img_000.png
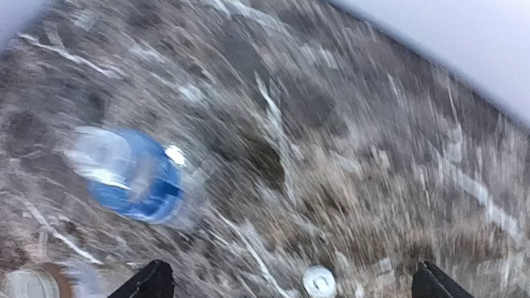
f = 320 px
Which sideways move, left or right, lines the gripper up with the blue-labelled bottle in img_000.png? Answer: left
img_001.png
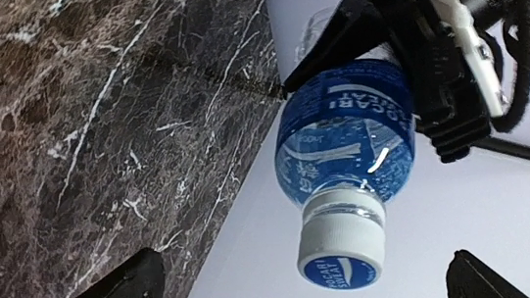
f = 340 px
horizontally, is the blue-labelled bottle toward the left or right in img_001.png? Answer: right
